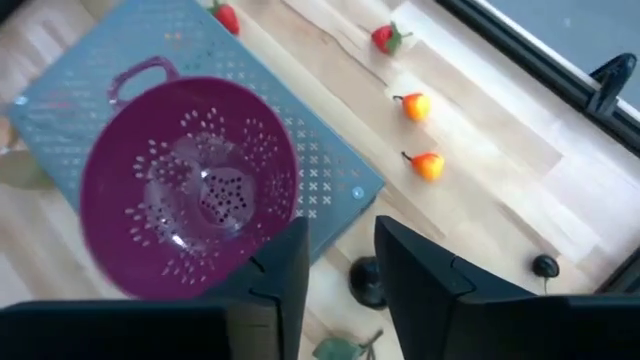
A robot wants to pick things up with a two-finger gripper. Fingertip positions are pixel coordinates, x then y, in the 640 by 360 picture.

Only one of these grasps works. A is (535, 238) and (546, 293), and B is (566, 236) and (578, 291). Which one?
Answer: A

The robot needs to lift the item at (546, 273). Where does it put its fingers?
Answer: [[540, 286], [542, 245]]

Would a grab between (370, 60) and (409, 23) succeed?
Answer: Yes

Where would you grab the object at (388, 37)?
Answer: [[364, 37], [411, 41]]

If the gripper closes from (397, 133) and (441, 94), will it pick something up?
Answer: Yes

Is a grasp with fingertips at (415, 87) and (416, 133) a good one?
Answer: Yes

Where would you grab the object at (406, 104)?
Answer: [[393, 102], [434, 117]]

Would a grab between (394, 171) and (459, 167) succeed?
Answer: Yes

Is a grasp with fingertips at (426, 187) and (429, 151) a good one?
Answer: Yes

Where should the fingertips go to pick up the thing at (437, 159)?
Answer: [[424, 190], [425, 149]]

